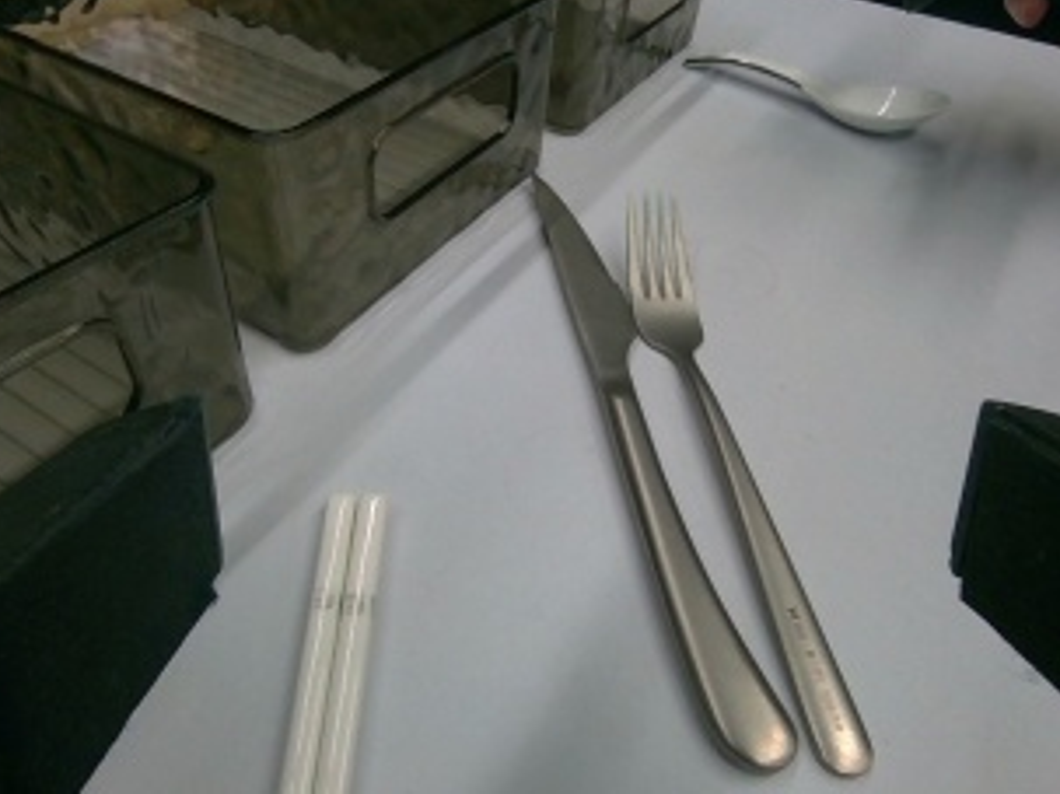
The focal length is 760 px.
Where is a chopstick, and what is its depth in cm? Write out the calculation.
Position in the image: (351, 557)
Opposite edges: (305, 640), (367, 649)
Span in the image = √((367 − 305)² + (649 − 640)²) = 63 px
Actual span ≈ 1.5 cm
Distance = focal length × actual span / span in the image = 760 × 1.5 / 63 = 18.1 cm
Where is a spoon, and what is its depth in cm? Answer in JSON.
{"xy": [879, 110], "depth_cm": 37.5}
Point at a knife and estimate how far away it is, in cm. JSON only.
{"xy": [750, 732], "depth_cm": 16.9}
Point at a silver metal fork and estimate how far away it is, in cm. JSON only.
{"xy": [662, 306], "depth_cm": 26.9}
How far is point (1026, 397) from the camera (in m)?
0.257
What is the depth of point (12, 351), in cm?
14.7
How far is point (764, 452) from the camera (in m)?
0.231
